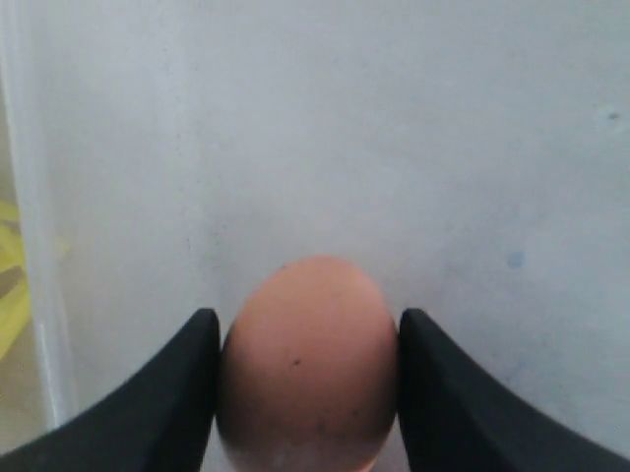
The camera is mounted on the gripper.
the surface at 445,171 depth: 0.146 meters
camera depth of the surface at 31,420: 0.193 meters
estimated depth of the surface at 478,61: 0.143 meters
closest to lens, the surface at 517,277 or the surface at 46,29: The surface at 517,277
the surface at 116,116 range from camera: 0.179 meters
